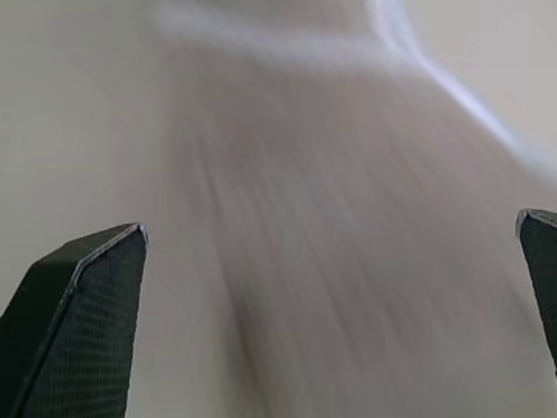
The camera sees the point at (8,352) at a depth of 0.063 m.
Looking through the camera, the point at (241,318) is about 0.163 m away.
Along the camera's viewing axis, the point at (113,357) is 0.084 m out.
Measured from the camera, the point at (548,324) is 0.096 m away.
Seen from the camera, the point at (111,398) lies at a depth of 0.082 m.
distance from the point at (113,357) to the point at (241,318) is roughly 0.081 m
